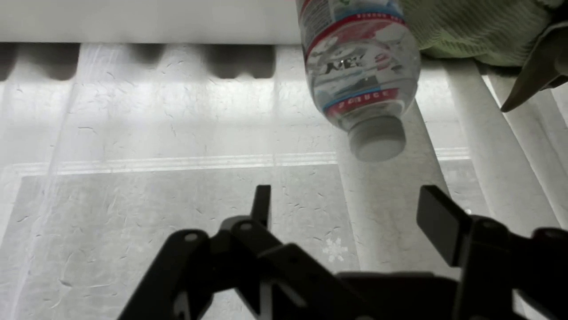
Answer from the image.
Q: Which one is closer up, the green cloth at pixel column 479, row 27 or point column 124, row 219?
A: From the camera's viewpoint, the closer of the green cloth at pixel column 479, row 27 and point column 124, row 219 is point column 124, row 219.
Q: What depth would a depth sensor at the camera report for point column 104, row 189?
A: The distance between the camera and point column 104, row 189 comes out to 25.7cm.
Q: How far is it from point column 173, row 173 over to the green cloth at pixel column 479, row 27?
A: The Euclidean distance from point column 173, row 173 to the green cloth at pixel column 479, row 27 measures 29.5cm.
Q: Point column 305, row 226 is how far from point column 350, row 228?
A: The distance separating point column 350, row 228 and point column 305, row 226 is roughly 3.7cm.
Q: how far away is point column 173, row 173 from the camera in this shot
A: Seen from the camera, point column 173, row 173 lies at a depth of 27.2cm.
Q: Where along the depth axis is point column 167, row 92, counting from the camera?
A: The range from the camera to point column 167, row 92 is 31.2cm.
